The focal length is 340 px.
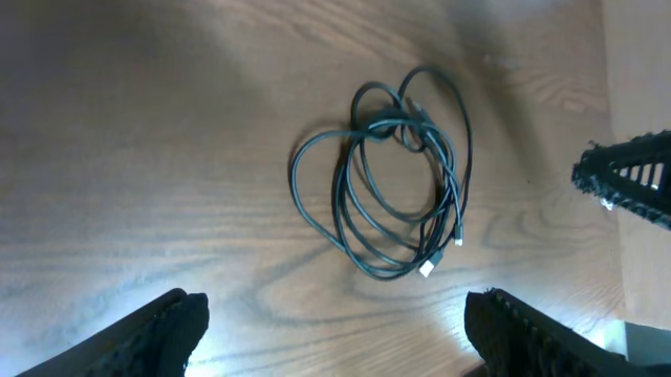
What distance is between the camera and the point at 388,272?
0.344m

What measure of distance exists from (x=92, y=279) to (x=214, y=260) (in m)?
0.072

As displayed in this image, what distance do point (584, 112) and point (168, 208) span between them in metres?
0.805

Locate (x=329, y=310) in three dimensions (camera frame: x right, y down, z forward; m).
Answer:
(-0.008, 0.108, 0.303)

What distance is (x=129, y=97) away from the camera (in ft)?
0.717

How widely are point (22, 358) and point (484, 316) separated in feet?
0.776

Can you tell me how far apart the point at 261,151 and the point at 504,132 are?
1.273 ft

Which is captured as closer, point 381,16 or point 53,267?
point 53,267

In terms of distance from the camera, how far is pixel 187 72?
24.0 centimetres

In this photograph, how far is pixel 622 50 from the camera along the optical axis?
78.6cm

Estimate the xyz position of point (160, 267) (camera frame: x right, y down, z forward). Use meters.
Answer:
(-0.118, 0.052, 0.224)

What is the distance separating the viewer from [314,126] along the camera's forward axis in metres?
0.302

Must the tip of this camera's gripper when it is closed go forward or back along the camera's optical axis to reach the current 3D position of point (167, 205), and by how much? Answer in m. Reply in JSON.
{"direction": "forward", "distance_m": 0.133}

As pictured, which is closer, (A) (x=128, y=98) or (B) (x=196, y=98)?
(A) (x=128, y=98)

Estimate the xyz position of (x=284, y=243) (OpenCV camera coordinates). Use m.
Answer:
(-0.044, 0.044, 0.279)

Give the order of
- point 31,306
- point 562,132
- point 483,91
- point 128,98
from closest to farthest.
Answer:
point 31,306, point 128,98, point 483,91, point 562,132

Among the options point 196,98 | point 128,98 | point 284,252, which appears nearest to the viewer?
point 128,98

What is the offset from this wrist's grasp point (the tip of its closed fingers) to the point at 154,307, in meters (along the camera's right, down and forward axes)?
(-0.042, -0.006, -0.016)

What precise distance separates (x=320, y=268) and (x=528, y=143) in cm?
43.0

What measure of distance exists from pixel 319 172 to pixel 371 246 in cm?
9.2

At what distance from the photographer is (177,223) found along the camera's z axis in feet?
0.762

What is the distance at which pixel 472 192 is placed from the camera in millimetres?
443

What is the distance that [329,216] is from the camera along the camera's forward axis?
0.307m

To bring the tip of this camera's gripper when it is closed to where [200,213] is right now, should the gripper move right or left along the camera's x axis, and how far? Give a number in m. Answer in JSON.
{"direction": "left", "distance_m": 0.097}

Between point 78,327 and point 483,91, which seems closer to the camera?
point 78,327

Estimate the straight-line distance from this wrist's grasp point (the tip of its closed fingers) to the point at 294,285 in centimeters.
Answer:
19.7

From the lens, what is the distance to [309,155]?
0.979 feet
